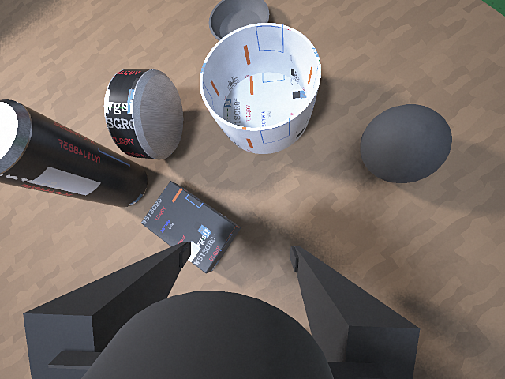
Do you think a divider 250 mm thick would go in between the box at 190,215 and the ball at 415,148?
Nope
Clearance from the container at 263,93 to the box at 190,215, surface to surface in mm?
69 mm
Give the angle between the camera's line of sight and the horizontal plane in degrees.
75°
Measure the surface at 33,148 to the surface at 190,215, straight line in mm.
124 mm
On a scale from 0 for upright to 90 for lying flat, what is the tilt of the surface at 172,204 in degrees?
90°
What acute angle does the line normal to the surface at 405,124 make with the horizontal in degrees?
68°
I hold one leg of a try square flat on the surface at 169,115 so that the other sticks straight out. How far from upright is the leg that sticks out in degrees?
90°
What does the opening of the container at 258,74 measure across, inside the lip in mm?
102 mm
